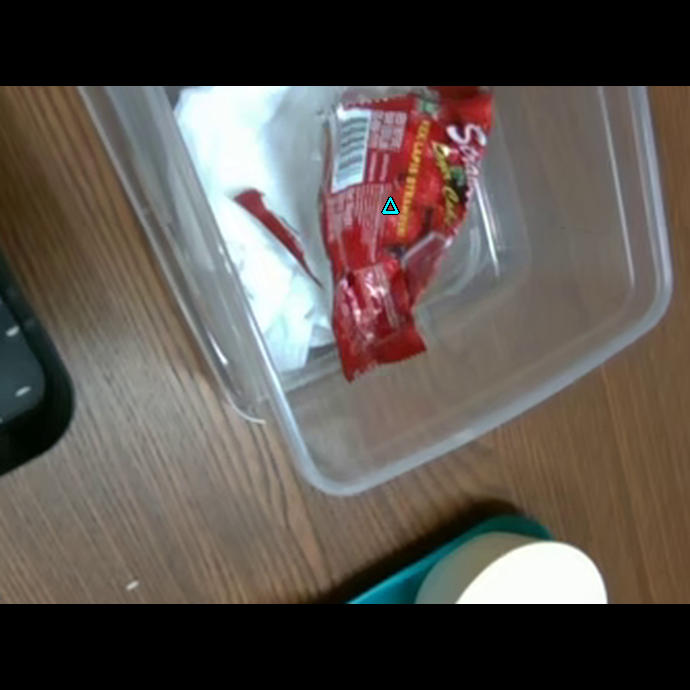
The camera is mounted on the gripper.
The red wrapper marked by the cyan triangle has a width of 6 cm.
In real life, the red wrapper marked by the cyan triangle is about 12 cm long.
